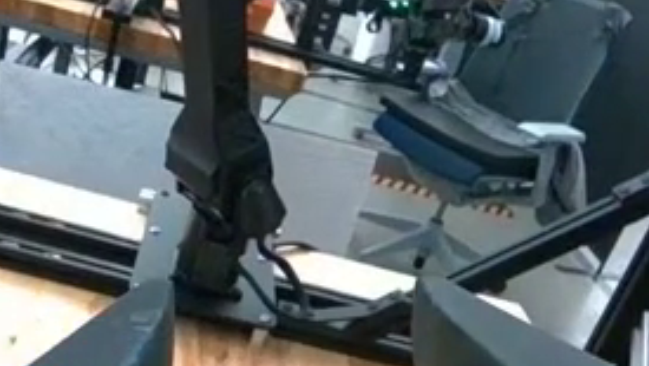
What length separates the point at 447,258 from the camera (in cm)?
279.0

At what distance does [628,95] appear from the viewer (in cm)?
320.6

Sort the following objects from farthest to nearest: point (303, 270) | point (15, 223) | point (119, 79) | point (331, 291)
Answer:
point (119, 79), point (303, 270), point (331, 291), point (15, 223)

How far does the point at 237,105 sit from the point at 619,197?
0.31 meters

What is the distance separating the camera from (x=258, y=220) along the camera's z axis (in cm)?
61.5

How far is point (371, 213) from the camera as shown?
3.01 m

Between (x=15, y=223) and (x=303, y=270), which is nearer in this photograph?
(x=15, y=223)

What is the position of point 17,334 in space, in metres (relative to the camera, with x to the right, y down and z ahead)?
(-0.227, 0.112, 0.542)

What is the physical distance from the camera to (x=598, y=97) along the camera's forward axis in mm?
3314

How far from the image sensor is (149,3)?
1.68 m

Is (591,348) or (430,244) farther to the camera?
(430,244)

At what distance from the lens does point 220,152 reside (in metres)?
0.58

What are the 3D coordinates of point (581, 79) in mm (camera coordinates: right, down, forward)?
(827, -339, 2612)

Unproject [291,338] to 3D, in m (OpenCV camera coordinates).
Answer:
(-0.030, 0.134, 0.661)

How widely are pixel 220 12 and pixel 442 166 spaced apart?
210.7 cm

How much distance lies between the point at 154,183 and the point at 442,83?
1.58m

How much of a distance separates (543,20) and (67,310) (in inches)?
98.34

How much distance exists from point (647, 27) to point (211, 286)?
3.08 meters

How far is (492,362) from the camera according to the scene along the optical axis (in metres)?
0.08

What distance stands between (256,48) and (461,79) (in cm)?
152.5

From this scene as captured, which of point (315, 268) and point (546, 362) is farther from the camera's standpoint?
point (315, 268)

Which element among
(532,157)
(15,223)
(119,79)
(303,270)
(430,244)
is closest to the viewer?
(15,223)

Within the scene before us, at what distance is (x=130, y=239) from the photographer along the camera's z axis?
687 mm
